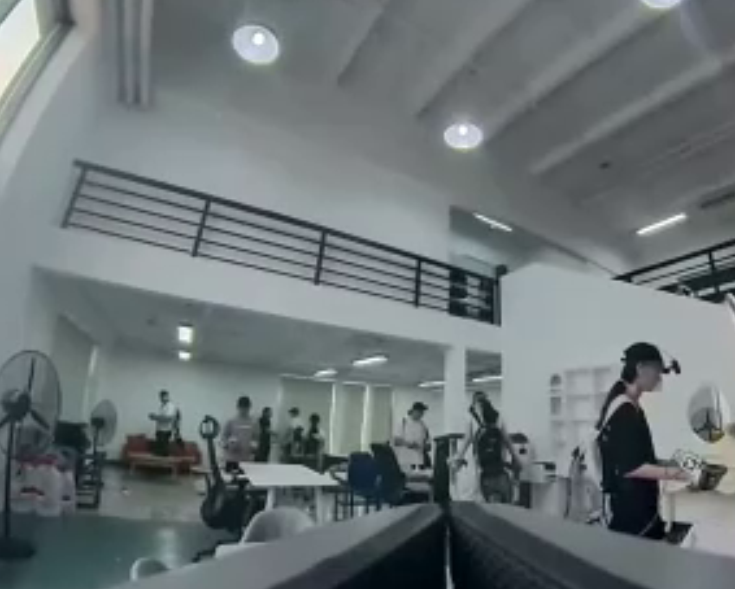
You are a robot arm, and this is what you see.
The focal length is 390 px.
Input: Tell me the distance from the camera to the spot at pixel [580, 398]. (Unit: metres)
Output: 3.93
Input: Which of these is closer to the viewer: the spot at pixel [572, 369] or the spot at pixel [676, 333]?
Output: spot at pixel [676, 333]
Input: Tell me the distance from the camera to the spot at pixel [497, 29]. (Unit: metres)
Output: 4.00
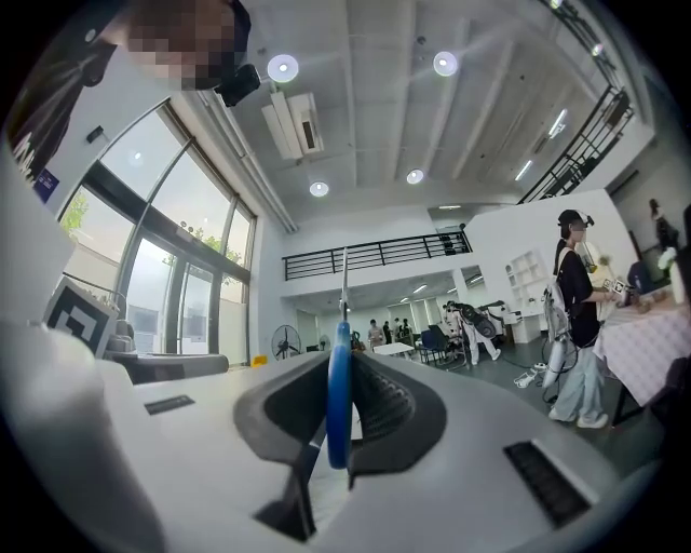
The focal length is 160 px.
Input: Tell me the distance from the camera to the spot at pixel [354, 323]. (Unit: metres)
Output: 6.72
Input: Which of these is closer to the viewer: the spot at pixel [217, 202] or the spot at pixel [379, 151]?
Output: spot at pixel [217, 202]
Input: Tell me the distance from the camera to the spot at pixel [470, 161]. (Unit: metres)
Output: 4.13
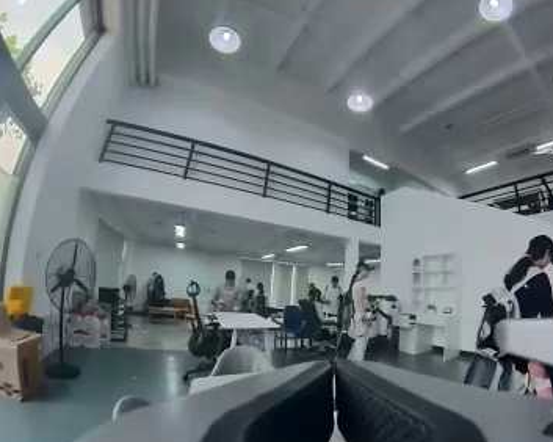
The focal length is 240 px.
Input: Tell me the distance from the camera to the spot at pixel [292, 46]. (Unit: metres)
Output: 4.28
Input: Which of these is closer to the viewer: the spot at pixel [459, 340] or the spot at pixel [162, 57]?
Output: spot at pixel [459, 340]
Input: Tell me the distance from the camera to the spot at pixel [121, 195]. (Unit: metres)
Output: 3.47
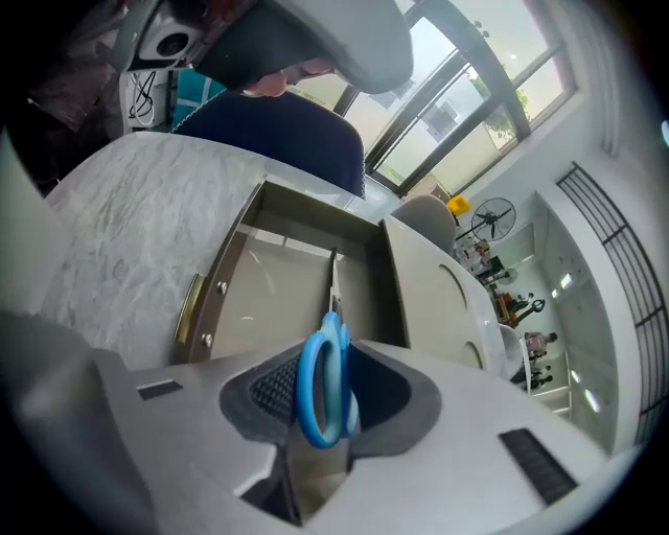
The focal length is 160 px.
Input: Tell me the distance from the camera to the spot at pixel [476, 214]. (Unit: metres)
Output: 1.76
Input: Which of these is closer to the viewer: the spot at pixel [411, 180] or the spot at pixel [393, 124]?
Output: spot at pixel [393, 124]
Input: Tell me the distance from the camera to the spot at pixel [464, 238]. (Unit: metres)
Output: 2.58
